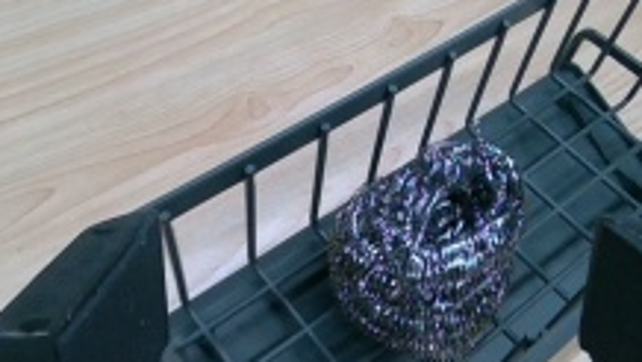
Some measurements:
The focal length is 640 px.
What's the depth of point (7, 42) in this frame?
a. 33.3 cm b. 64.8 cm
a.
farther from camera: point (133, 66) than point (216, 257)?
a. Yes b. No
a.
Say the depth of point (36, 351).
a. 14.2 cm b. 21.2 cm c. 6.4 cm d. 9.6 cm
c.
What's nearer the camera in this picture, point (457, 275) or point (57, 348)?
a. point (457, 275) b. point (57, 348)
b.
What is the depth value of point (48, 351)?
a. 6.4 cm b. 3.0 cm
a.
